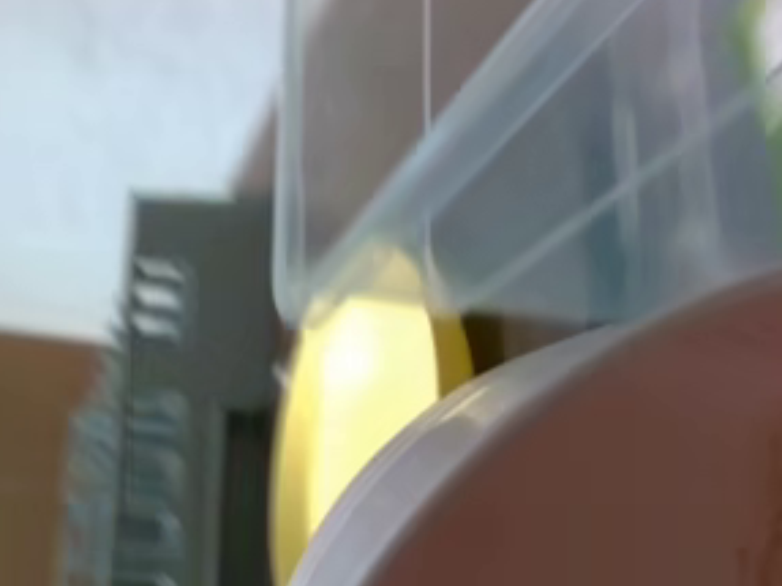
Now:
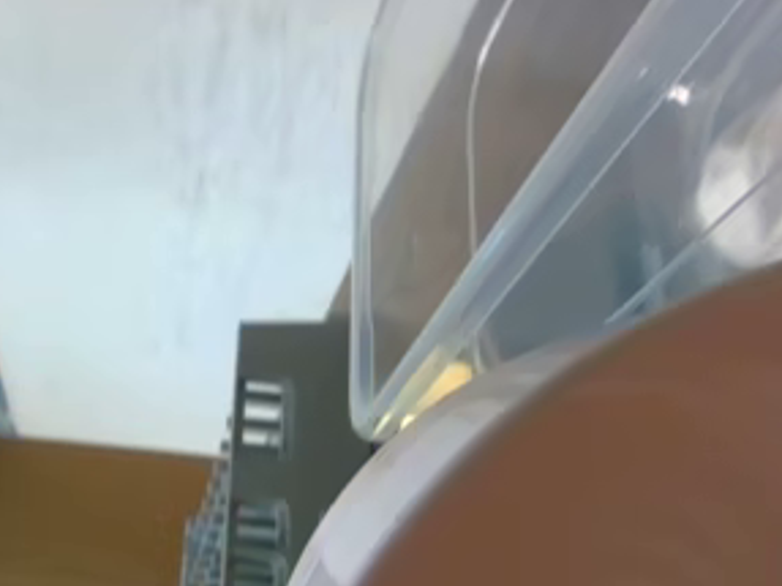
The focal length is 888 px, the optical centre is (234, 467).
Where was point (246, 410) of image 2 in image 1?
[140, 293]
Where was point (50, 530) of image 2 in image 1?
out of view
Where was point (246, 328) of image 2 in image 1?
[142, 203]
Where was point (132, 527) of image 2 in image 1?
[16, 417]
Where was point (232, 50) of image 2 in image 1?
out of view
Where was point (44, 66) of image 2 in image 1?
out of view
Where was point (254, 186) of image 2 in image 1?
[153, 41]
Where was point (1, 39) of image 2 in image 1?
out of view
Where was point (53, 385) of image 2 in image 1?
out of view
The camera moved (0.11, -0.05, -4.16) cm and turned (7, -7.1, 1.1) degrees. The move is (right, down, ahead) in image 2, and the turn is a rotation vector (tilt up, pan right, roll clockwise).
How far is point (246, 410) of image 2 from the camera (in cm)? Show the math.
In image 1: (140, 293)
Lens distortion: small
Without the rotation = (140, 293) rotated by (-7, 7.1, -1.1) degrees = (249, 405)
Shift in y = 405 - 410 = -5 px, too small to triangulate
Estimated depth ≈ 64.1 cm
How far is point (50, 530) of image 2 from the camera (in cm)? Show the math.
In image 1: out of view, so can't triangulate
Estimated depth ≈ 124.0 cm
